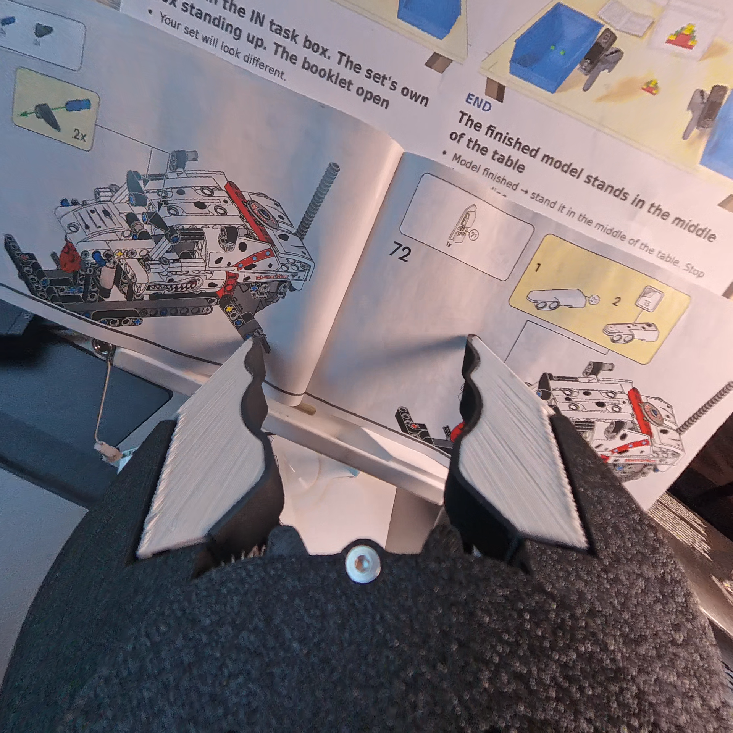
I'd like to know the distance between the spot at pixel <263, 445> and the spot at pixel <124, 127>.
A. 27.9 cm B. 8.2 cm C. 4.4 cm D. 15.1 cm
D.
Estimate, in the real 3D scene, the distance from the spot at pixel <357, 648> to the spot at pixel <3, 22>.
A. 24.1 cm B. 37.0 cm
A.
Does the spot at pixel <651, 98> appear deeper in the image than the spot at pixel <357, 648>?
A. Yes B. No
A.
